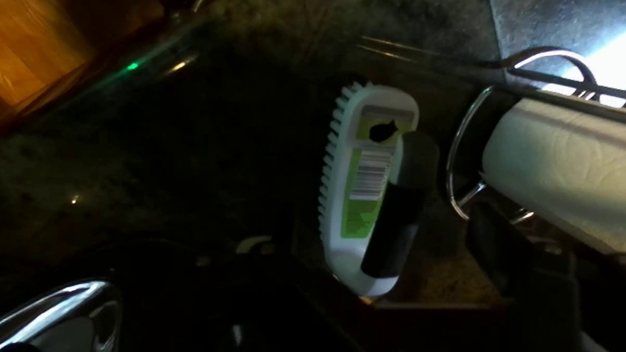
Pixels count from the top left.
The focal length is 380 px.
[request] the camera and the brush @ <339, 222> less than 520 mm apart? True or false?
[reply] True
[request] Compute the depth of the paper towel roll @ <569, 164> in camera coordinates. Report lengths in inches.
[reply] 8.0 in
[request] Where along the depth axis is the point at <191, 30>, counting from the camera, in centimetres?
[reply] 17.2 cm
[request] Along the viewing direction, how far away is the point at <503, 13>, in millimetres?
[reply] 219 mm
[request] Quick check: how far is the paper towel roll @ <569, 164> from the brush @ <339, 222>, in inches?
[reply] 4.9 in
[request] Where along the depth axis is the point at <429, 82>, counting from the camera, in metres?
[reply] 0.221 m
